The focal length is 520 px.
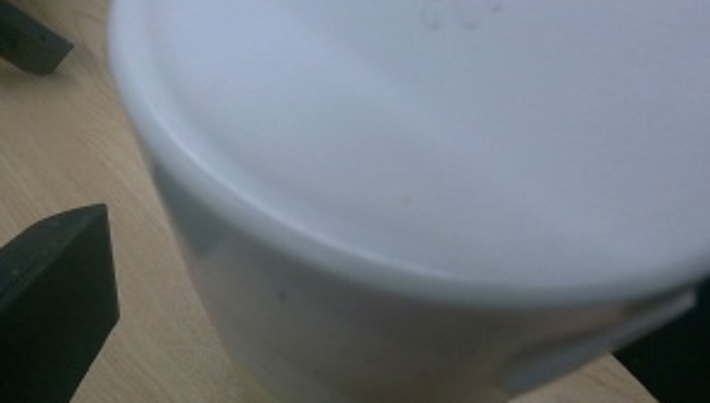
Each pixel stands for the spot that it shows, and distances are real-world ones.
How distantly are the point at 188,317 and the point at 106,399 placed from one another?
0.032 meters

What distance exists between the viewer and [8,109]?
0.197 metres

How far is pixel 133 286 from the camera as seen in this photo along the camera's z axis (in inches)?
6.50

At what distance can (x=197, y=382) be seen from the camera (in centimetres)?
15.2

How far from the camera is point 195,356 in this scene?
15.6cm

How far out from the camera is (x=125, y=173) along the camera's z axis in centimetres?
18.7

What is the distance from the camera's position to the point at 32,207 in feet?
0.574

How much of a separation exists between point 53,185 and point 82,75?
0.189ft

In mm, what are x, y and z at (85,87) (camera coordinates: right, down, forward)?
(-113, -48, 207)

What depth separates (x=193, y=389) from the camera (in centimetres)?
15.1

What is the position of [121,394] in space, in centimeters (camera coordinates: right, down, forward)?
(-6.8, 5.6, 14.7)

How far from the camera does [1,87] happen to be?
0.664ft

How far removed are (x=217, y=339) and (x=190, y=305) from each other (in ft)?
0.047
